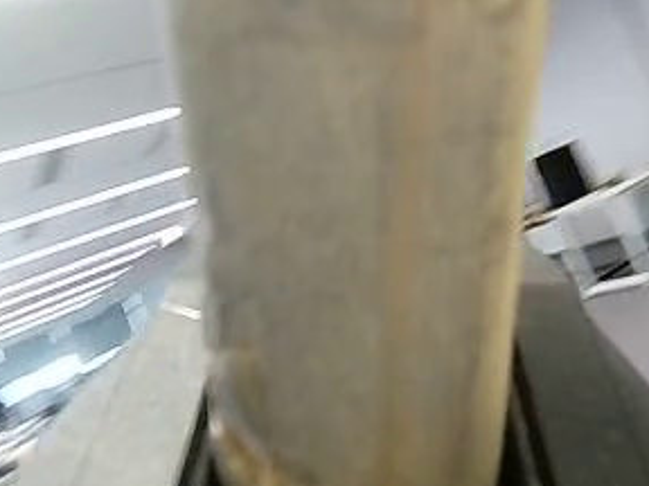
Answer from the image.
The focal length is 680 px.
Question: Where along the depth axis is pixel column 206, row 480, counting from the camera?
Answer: 61 mm.

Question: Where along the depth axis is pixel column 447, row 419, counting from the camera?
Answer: 60 mm.

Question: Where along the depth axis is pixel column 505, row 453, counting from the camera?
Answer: 61 mm.

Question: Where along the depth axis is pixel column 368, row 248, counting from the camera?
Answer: 57 mm.

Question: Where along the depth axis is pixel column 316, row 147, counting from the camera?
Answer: 55 mm.

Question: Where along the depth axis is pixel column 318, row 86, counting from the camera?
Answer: 53 mm.

